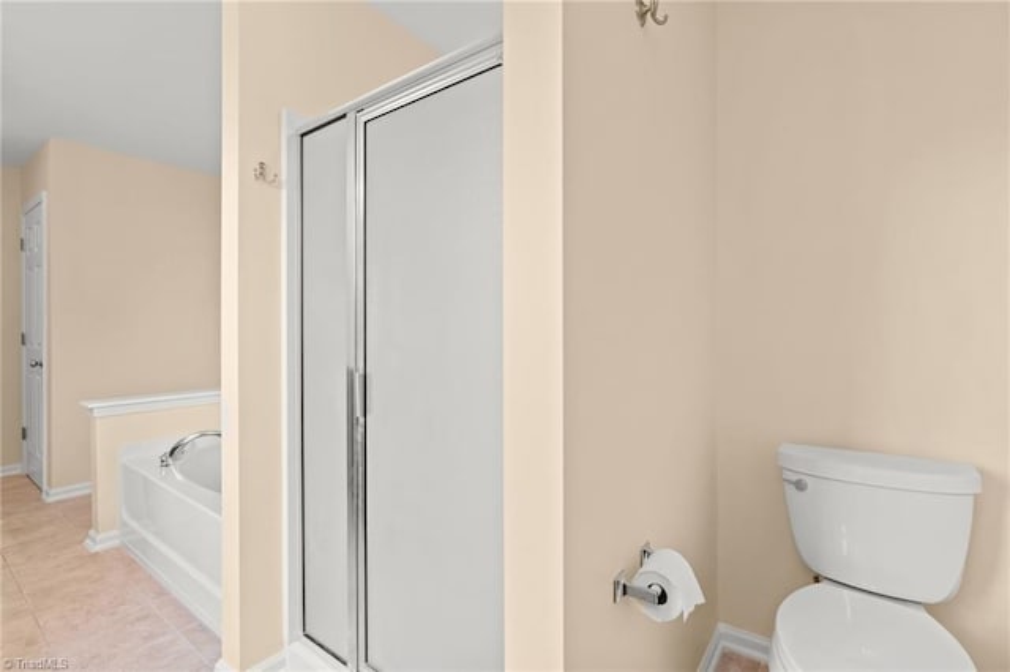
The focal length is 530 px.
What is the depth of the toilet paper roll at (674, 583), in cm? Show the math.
Endpoints: (644, 560), (692, 612)
Real size ≈ 14.8 cm
Size in pixels = √((692 - 644)² + (612 - 560)²) = 71 px
Depth = focal length · real size / size in pixels = 530 · 14.8 / 71 = 110.5 cm
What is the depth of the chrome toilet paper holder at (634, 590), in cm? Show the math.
Endpoints: (648, 543), (648, 604)
Real size ≈ 12.4 cm
Size in pixels = 604 - 543 = 61 px
Depth = focal length · real size / size in pixels = 530 · 12.4 / 61 = 107.7 cm
